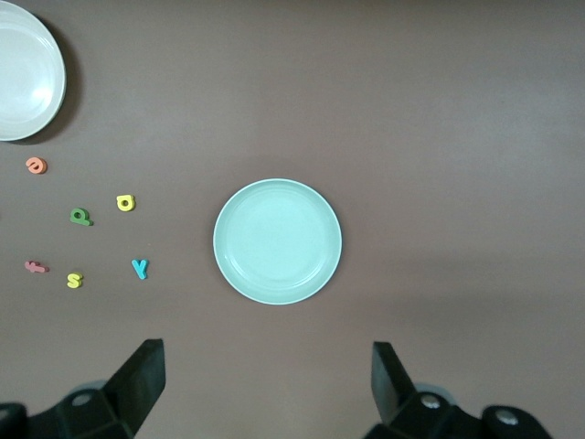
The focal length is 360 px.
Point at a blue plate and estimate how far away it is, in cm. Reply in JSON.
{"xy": [277, 233], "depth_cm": 56.7}
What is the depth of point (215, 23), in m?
0.532
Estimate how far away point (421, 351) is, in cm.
59.6
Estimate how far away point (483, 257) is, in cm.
57.4
